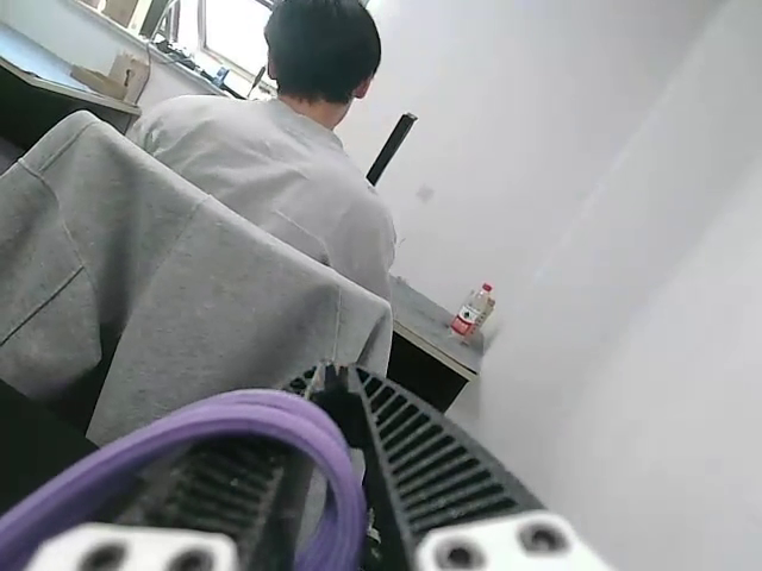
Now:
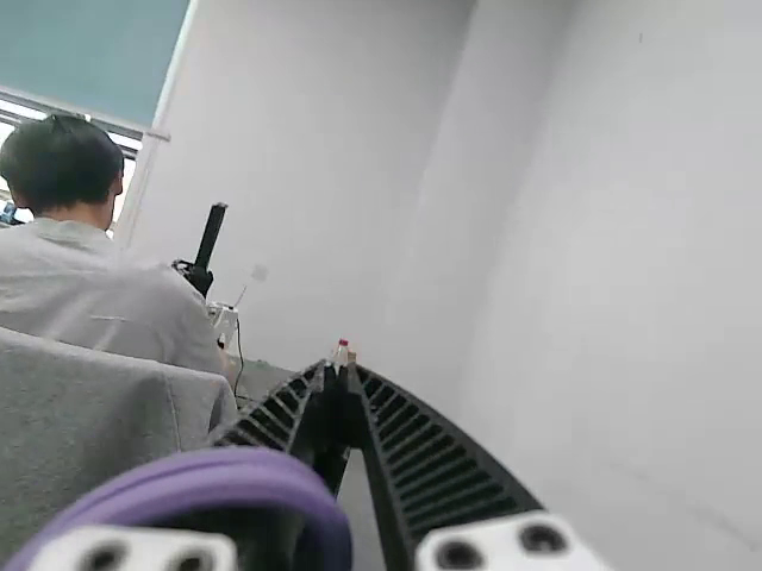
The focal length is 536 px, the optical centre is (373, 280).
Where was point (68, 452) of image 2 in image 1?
[244, 327]
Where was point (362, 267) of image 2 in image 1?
[530, 216]
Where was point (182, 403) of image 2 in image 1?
[348, 317]
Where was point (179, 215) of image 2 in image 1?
[365, 119]
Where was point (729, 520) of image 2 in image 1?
out of view
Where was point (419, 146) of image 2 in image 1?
[637, 101]
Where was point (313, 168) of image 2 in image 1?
[511, 100]
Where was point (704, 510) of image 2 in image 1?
out of view
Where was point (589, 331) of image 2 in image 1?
out of view
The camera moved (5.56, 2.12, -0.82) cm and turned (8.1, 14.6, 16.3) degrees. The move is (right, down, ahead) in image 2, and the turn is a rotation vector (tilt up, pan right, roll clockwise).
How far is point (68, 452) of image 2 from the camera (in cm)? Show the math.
In image 1: (244, 327)
Lens distortion: small
Corrected for the turn = (244, 327) rotated by (-8.1, -14.6, -16.3) degrees = (115, 473)
Disparity in x = 115 - 68 = 47 px
Pixels from centre = 115 - 373 = -258 px
Depth = (focal length * move right - pixels from centre * move ahead) / disparity = (536 * 5.56 - (-258) * (-0.82)) / 47 = (2980.16 - 211.56) / 47 = 2768.6 / 47 = 58.9 cm
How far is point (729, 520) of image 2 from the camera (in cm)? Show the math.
In image 1: out of view, so can't triangulate
Estimated depth ~ 61.4 cm
